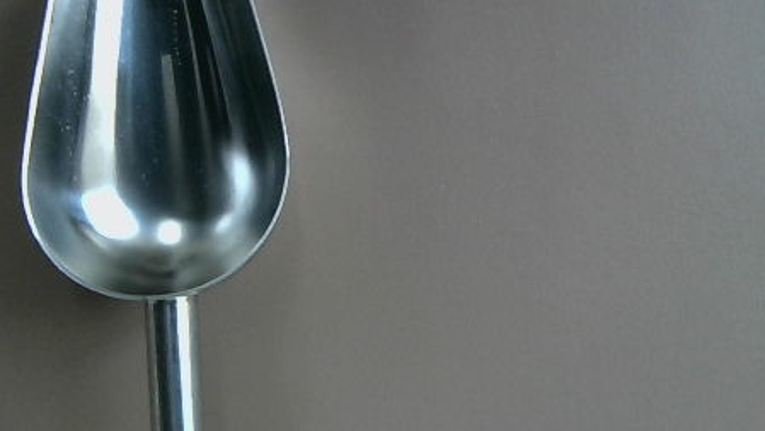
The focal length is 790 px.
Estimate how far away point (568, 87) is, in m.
0.32
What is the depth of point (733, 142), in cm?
32.6
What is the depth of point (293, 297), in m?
0.33
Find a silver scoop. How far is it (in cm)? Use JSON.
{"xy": [154, 171], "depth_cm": 30.0}
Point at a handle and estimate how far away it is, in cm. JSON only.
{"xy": [169, 319], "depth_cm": 29.5}
